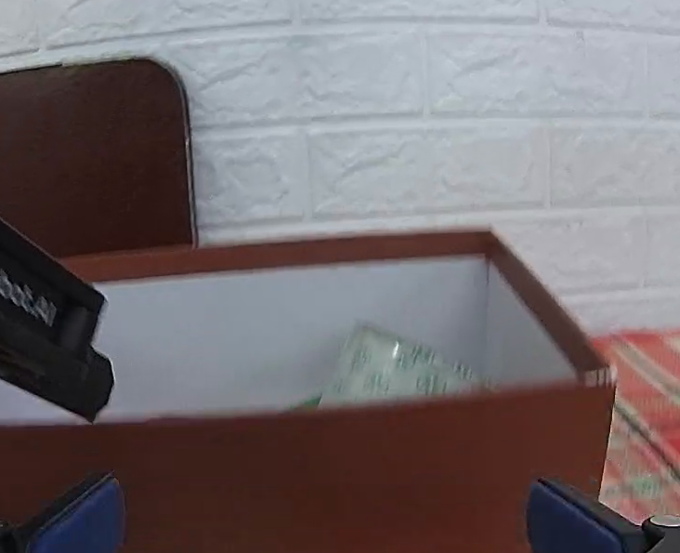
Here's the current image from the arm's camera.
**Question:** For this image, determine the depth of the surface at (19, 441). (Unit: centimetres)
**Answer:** 20.5 centimetres.

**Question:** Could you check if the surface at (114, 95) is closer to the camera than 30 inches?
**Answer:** Yes.

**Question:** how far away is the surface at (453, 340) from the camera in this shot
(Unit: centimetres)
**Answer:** 39.3 centimetres.

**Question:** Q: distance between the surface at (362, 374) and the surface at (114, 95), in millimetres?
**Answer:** 293 millimetres.

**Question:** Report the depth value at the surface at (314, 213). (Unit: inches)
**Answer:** 20.6 inches.

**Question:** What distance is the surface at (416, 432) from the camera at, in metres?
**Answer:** 0.211 metres.

